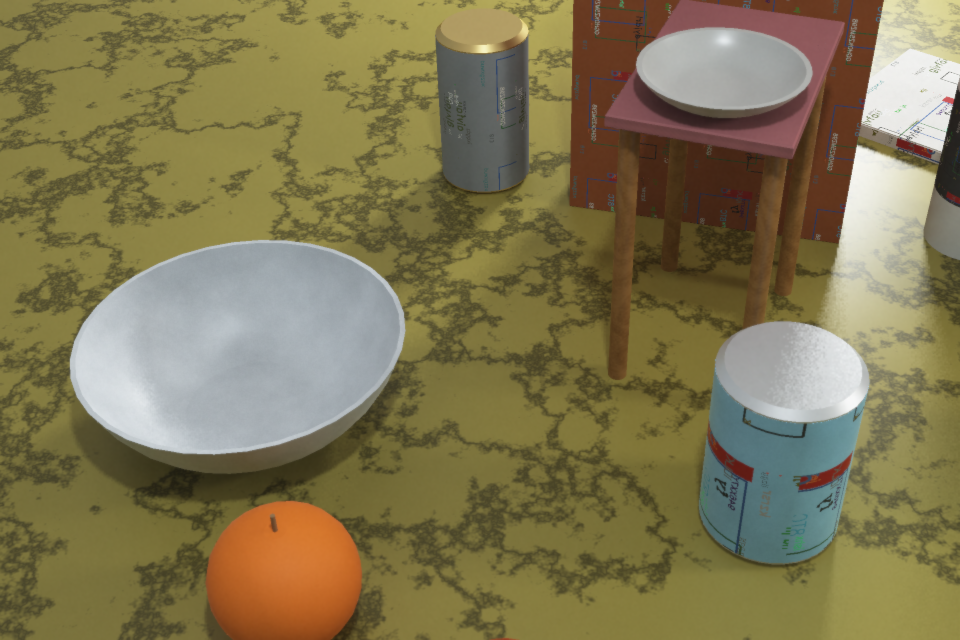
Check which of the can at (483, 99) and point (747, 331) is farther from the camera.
The can at (483, 99)
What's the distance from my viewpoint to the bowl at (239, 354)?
791 millimetres
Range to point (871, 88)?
1021 millimetres
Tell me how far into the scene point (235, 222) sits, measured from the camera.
917 millimetres
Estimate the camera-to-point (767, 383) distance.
601 millimetres
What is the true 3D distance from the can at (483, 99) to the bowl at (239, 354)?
252 millimetres
